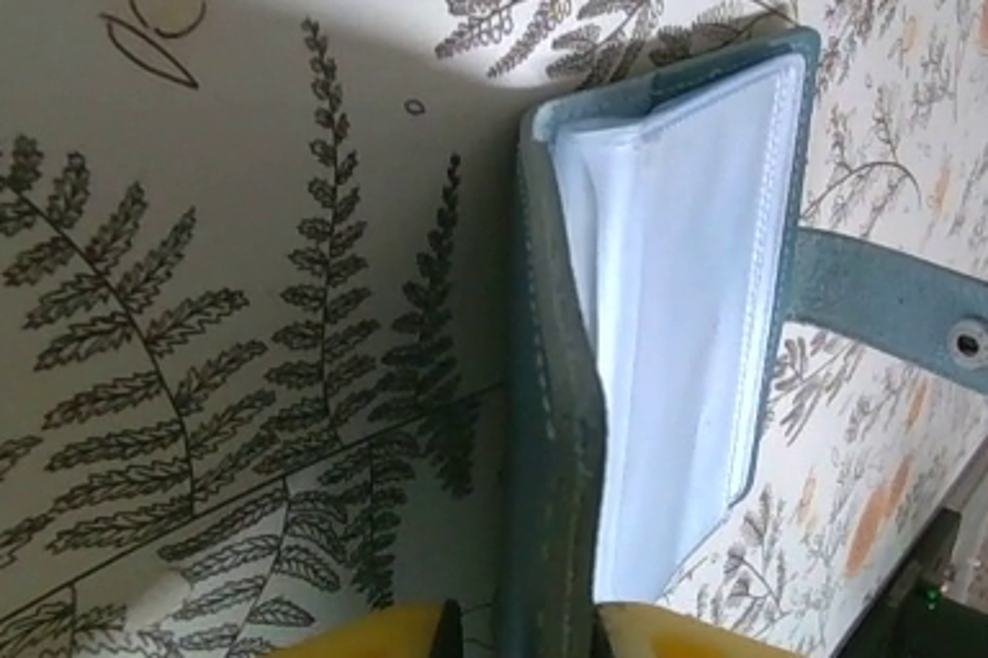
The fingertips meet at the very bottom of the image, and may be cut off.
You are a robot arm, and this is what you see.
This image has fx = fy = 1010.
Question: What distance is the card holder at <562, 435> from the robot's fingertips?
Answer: 2.8 centimetres

